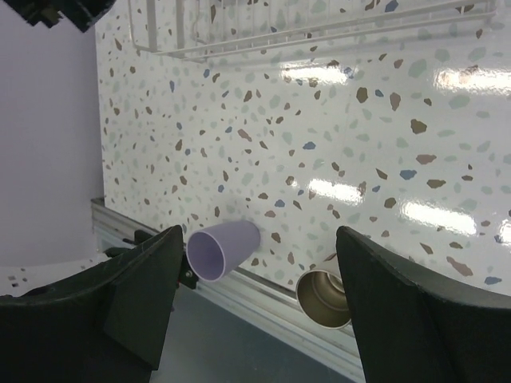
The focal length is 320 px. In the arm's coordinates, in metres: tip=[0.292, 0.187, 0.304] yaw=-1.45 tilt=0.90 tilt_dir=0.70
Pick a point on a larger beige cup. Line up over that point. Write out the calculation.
Larger beige cup: at (320, 289)
Spot straight below the gripper: (396, 178)
Gap right in the image ≈ -0.085 m
Gap up in the image ≈ -0.159 m
Image right, in the arm's axes = (cos(yaw), sin(yaw)) = (cos(-1.45), sin(-1.45)) = (0.121, -0.993)
Image up, in the arm's axes = (-sin(yaw), cos(yaw)) = (0.993, 0.121)
Move = gap right × image right + gap up × image up = -0.085 × (0.121, -0.993) + (-0.159) × (0.993, 0.121) = (-0.168, 0.065) m
Goal = tip + move = (0.292, 0.187) + (-0.168, 0.065) = (0.124, 0.252) m
Length of the move = √((-0.168)² + 0.065²) = 0.180 m
Already lined up (within 0.02 m)? 0.180 ≥ 0.02, so no
